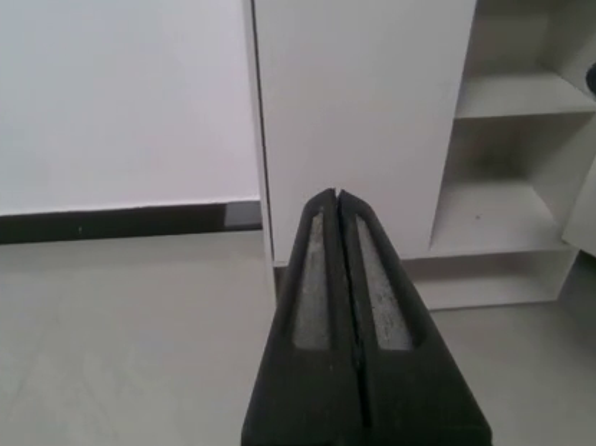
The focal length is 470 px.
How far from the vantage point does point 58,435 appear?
0.56 meters

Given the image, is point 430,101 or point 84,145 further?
point 84,145

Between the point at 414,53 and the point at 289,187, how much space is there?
0.19 metres

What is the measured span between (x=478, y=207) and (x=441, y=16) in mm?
330

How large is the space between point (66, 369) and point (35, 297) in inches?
6.09

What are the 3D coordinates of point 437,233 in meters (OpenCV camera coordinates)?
(0.194, 0.014, 0.651)

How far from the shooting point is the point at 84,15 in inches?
24.32

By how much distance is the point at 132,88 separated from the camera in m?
0.68

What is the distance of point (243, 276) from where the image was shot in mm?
746

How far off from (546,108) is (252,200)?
18.09 inches

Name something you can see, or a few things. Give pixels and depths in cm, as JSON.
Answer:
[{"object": "cabinet", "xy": [365, 106], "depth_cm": 48.3}]

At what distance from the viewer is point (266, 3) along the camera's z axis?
412 millimetres

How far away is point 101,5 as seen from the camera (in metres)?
0.61

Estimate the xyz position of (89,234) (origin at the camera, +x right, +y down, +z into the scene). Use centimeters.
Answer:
(-35.8, 2.0, 79.7)

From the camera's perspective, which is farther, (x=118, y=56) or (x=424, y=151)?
(x=118, y=56)

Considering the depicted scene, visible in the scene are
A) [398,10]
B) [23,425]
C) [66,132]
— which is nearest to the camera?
[398,10]

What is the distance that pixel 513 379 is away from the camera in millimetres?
616

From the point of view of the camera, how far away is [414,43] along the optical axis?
44.8 cm
